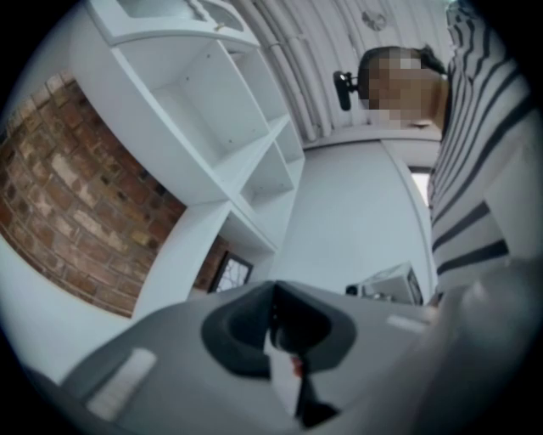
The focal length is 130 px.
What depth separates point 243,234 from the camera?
0.393m

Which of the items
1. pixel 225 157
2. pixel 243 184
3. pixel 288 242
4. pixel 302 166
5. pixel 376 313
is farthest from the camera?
pixel 288 242

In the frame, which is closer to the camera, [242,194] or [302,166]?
[242,194]

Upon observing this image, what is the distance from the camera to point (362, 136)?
110.8 cm

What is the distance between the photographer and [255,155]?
351mm

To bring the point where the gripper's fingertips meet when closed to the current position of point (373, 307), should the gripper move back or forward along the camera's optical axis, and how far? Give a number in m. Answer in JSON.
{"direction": "back", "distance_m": 0.064}

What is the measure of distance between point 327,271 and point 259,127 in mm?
734

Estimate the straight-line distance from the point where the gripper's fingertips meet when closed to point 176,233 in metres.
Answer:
0.336

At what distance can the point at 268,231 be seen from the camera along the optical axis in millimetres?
409

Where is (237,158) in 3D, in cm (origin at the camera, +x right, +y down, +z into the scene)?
(-11.5, -19.1, 38.0)

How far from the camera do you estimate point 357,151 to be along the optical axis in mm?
1097

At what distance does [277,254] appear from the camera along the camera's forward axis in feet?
1.510

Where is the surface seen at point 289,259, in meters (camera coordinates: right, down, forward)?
(0.102, 0.257, 0.761)

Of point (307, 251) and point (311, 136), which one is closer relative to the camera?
point (307, 251)

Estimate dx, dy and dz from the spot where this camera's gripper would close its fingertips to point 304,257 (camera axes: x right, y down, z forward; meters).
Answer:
(0.176, 0.180, 0.621)

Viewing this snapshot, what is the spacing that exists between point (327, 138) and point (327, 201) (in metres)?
0.910

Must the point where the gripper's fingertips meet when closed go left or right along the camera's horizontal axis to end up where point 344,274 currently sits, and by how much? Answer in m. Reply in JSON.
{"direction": "right", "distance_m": 0.356}

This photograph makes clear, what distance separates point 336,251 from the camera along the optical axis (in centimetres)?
66.4

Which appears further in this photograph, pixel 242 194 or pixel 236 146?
pixel 242 194

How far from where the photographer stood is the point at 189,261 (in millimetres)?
208

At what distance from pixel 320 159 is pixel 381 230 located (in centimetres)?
96.9

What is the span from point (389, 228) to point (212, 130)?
1028mm

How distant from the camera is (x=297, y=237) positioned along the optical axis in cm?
83.1

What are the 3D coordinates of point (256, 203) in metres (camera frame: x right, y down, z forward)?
(-0.088, -0.076, 0.671)

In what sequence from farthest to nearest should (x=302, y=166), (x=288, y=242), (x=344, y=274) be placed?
(x=288, y=242) → (x=302, y=166) → (x=344, y=274)

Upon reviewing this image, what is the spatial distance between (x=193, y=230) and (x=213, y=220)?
2.65 inches

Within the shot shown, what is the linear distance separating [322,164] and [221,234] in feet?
3.831
